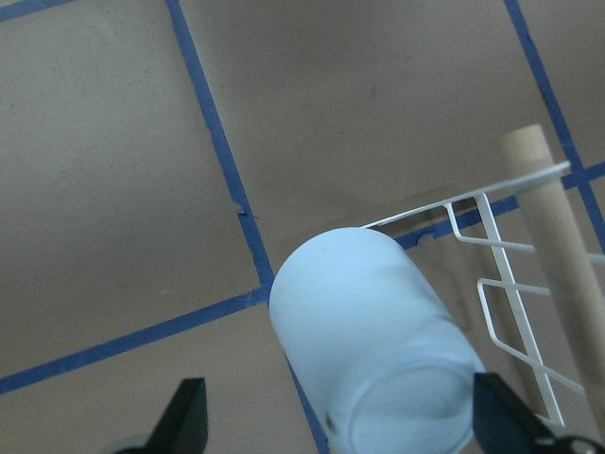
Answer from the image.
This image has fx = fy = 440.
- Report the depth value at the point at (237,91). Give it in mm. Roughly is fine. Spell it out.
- three hundred seven millimetres
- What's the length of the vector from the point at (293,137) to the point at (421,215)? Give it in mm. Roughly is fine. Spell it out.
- one hundred four millimetres
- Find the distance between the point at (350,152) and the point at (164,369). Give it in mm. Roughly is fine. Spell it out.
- one hundred ninety-two millimetres
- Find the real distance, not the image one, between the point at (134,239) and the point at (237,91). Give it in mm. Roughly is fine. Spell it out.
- one hundred twenty-three millimetres
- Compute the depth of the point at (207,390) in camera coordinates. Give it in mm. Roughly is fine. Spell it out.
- two hundred eighty-seven millimetres
